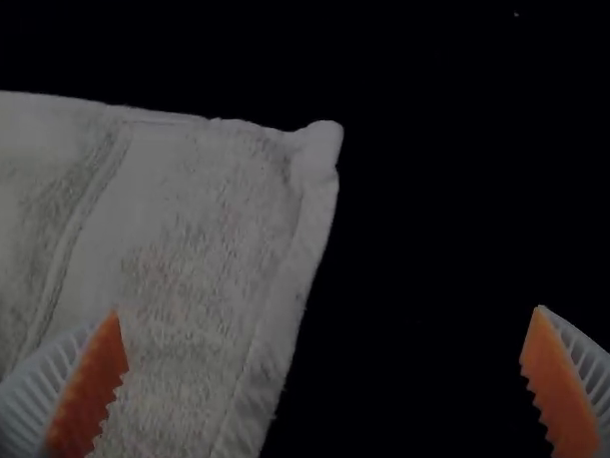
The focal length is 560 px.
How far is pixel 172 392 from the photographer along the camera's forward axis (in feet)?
0.512

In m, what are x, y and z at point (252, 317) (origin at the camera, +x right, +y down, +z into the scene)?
(-0.016, 0.026, 0.165)

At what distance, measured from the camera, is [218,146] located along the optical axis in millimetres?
194

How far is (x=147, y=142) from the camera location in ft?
0.650

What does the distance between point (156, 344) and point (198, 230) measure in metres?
0.040

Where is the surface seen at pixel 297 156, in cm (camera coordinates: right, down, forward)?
(-0.2, -2.4, 18.6)

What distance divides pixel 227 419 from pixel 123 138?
0.367ft

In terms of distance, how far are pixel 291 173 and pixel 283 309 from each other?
4.7cm

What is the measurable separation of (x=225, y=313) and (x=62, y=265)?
2.48 inches

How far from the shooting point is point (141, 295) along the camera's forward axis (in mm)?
169

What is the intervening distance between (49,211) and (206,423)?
3.85 inches

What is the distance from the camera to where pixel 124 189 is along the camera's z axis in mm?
189

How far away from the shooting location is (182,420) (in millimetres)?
153

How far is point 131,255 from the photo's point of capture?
6.93 inches

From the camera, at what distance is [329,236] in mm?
178

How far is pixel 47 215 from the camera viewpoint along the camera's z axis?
185 mm

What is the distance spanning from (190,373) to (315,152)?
8.2cm

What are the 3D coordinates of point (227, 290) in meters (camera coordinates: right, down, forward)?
(-0.024, 0.019, 0.169)
